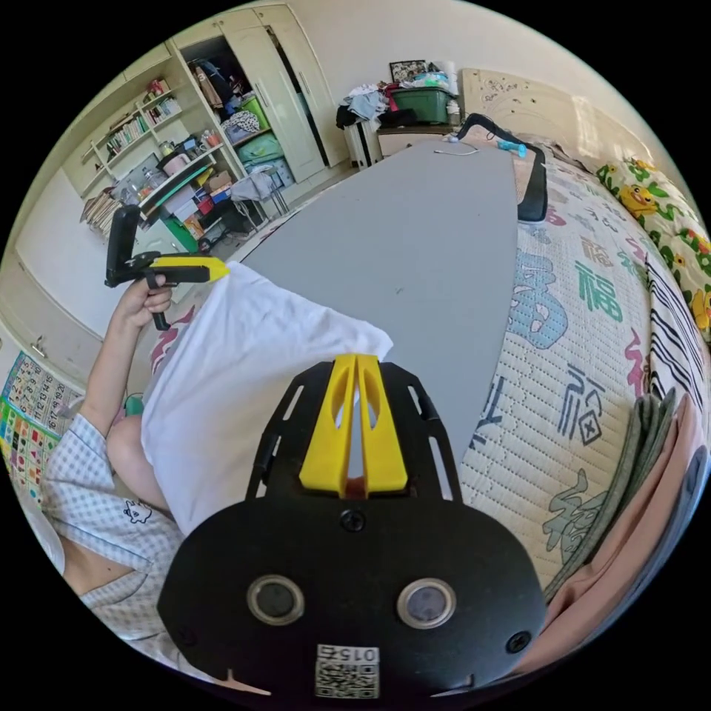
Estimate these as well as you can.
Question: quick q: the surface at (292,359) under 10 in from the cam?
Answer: Yep.

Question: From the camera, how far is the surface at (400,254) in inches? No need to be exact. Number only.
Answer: 10

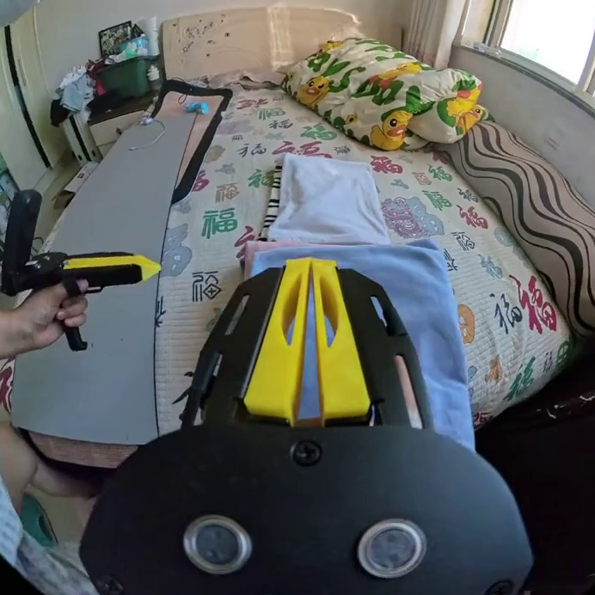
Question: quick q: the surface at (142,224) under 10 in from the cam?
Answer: Nope.

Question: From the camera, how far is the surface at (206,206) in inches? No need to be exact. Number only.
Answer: 25

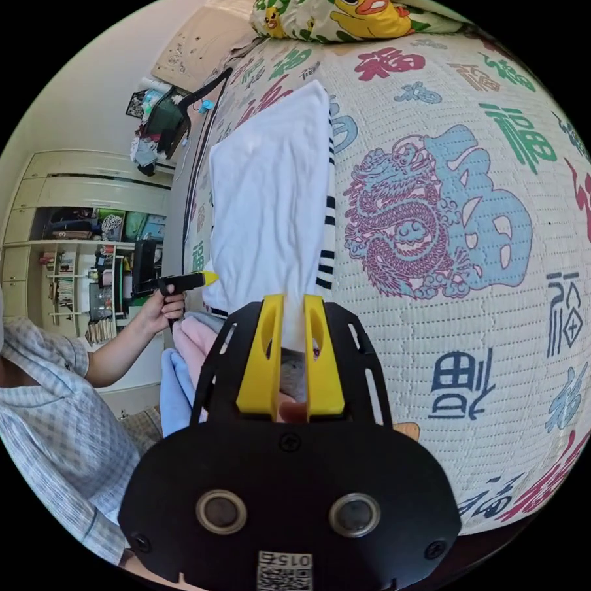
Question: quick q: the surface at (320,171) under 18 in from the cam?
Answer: Yep.

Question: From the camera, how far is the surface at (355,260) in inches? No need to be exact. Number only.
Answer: 7

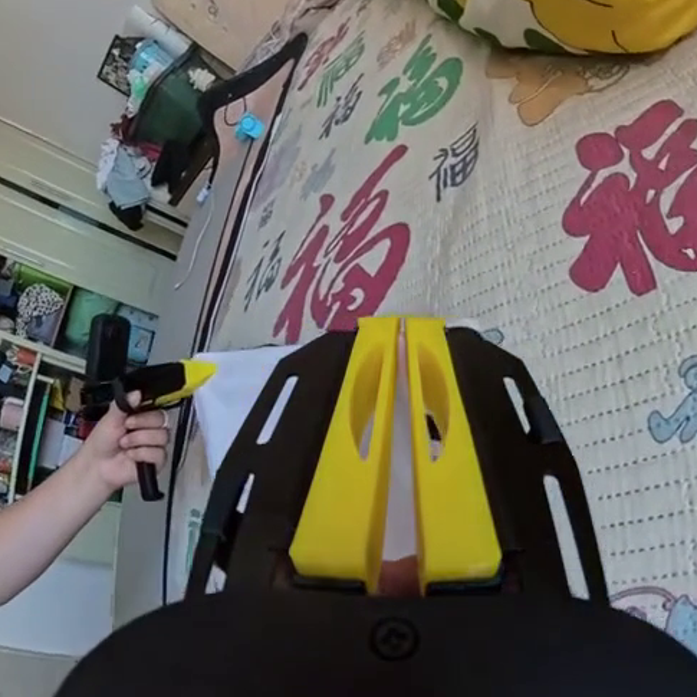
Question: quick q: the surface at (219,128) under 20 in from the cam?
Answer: Nope.

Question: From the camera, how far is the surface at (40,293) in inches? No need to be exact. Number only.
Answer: 86

